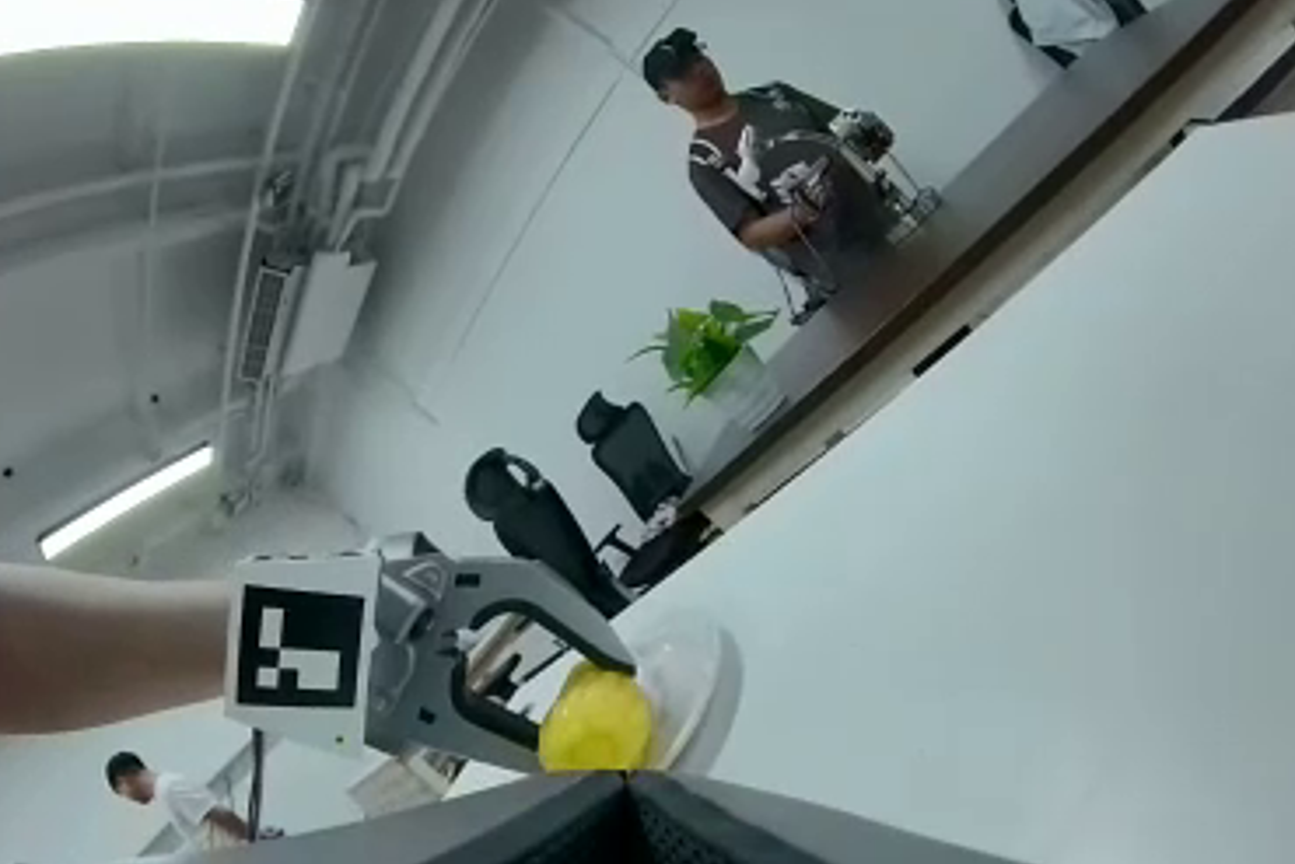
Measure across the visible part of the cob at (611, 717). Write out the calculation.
Real span ≈ 4.7 cm
Endpoints: (547, 717), (649, 717)
Span in pixels = 649 - 547 = 102 px
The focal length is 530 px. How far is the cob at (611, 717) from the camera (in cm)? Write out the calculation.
Distance from the camera = focal length × real span / span in pixels = 530 × 4.7 / 102 = 24.4 cm
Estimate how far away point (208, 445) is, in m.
2.91
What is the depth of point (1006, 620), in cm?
14.8
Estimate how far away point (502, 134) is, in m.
2.52
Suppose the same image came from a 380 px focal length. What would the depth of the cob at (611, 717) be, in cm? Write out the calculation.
Distance from the camera = focal length × real span / span in pixels = 380 × 4.7 / 102 = 17.5 cm
